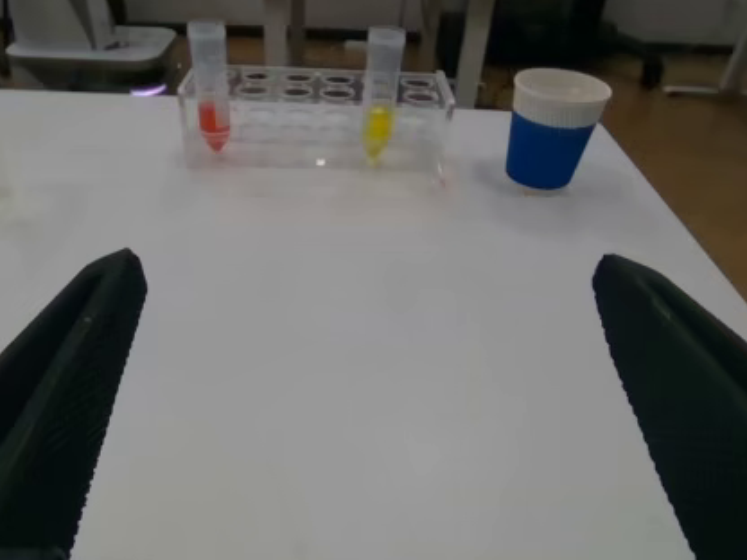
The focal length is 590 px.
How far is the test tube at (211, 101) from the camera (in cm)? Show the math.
Real size ≈ 10.9 cm
Edge pixels: (206, 21), (215, 150)
Size in the image = sqrt((215 - 206)^2 + (150 - 21)^2) = 129 px
Distance = focal length * real size / size in the image = 590 * 10.9 / 129 = 49.9 cm
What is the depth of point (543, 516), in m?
0.287
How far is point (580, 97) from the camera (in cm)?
49.6
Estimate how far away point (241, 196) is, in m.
0.511
